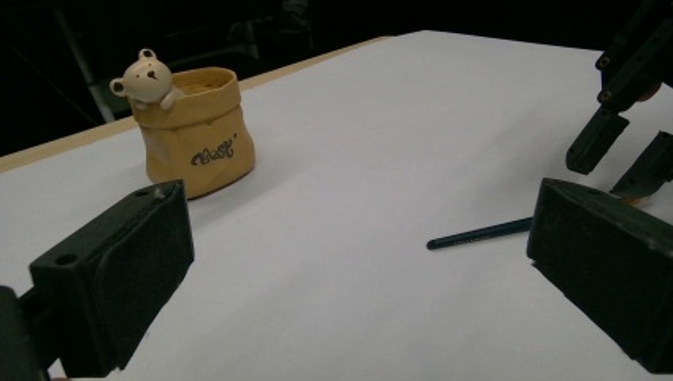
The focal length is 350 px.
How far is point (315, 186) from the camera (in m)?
0.268
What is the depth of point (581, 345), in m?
0.155
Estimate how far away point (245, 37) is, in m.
1.672
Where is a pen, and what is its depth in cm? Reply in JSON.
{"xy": [515, 226], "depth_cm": 21.4}
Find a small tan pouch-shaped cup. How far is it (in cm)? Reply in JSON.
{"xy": [199, 146], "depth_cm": 24.4}
